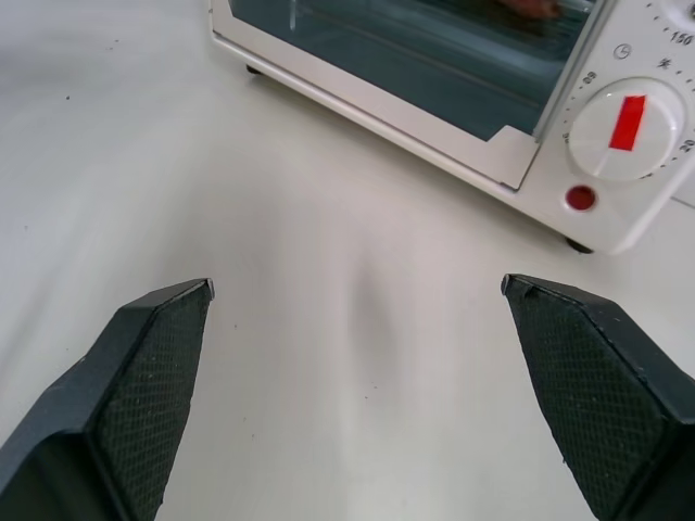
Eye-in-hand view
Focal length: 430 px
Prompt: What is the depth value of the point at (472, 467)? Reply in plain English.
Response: The distance between the camera and the point at (472, 467) comes out to 160 mm.

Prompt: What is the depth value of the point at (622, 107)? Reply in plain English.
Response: The distance between the camera and the point at (622, 107) comes out to 178 mm.

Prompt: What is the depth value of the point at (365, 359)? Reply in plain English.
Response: The distance between the camera and the point at (365, 359) comes out to 193 mm.

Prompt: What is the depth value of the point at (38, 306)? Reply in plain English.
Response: The distance between the camera and the point at (38, 306) comes out to 201 mm.

